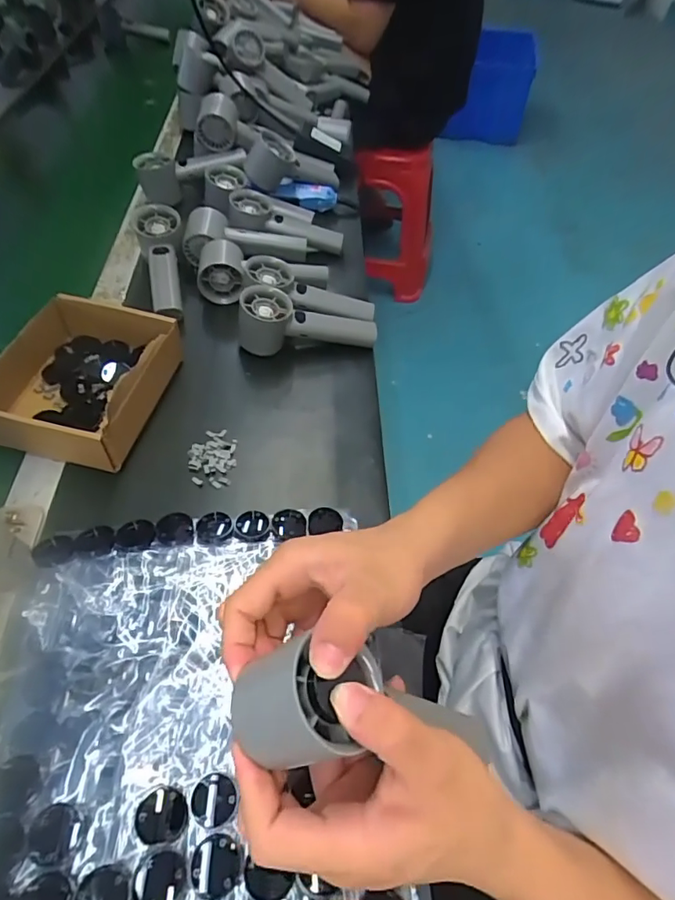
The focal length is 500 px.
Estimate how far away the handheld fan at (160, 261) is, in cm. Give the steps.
Opposite edges: (156, 203), (158, 313)
Physical size ≈ 13.5 cm
Apparent size = sqrt((158 - 156)^2 + (313 - 203)^2) = 110 px
Distance = focal length * physical size / apparent size = 500 * 13.5 / 110 = 61.4 cm
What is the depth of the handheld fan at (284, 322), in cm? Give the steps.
Opposite edges: (238, 324), (375, 324)
Physical size ≈ 15.7 cm
Apparent size = 375 - 238 = 137 px
Distance = focal length * physical size / apparent size = 500 * 15.7 / 137 = 57.3 cm
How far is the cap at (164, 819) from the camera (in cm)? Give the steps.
Opposite edges: (160, 786), (160, 844)
Physical size ≈ 3.5 cm
Apparent size = 844 - 786 = 58 px
Distance = focal length * physical size / apparent size = 500 * 3.5 / 58 = 30.2 cm
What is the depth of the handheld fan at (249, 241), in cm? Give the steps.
Opposite edges: (182, 247), (307, 240)
Physical size ≈ 16.5 cm
Apparent size = sqrt((307 - 182)^2 + (247 - 240)^2) = 125 px
Distance = focal length * physical size / apparent size = 500 * 16.5 / 125 = 66.0 cm
